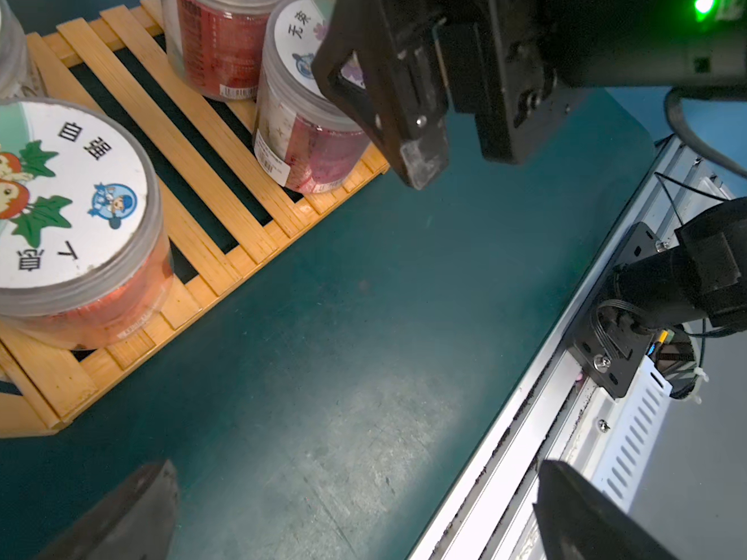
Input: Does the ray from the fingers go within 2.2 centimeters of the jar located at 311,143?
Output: Nope
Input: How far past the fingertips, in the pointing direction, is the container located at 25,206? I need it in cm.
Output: 6.7 centimeters
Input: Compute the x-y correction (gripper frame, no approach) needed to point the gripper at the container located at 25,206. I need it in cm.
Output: 11.9 centimeters left; 4.1 centimeters up
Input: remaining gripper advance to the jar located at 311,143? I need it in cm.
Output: 17.0 centimeters
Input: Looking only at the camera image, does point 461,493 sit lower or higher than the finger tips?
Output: Lower
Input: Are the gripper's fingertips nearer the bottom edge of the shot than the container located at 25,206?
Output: Yep
